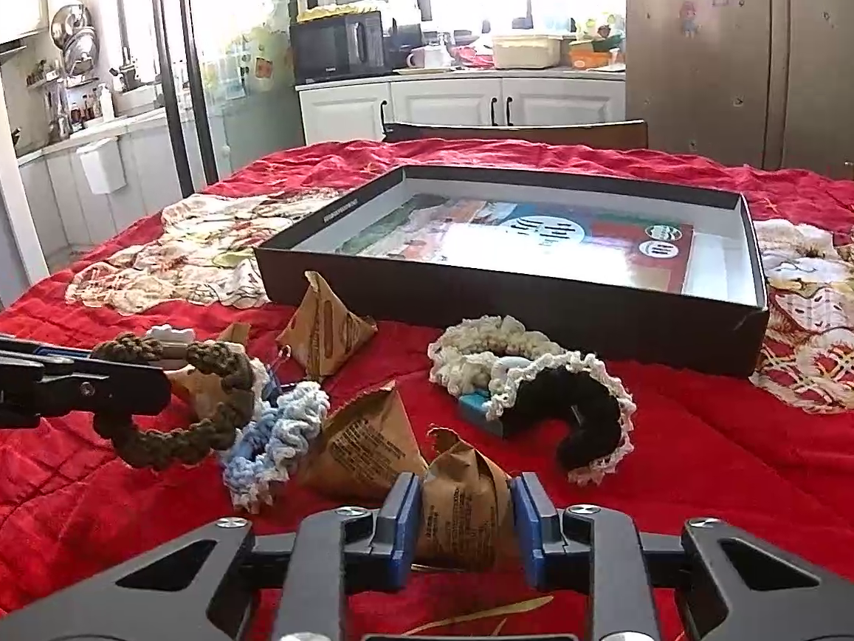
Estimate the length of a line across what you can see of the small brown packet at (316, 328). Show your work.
Physical size ≈ 3.9 cm
Edge pixels: (293, 356), (340, 302)
Apparent size = √((340 − 293)² + (356 − 302)²) = 72 px
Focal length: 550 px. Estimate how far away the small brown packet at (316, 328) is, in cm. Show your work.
Depth = focal length × physical size / apparent size = 550 × 3.9 / 72 = 29.8 cm
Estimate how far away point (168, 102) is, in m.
1.61
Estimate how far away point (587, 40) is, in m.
1.74
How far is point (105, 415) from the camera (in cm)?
17.4
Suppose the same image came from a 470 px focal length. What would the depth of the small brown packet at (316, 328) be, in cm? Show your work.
Depth = focal length × physical size / apparent size = 470 × 3.9 / 72 = 25.5 cm
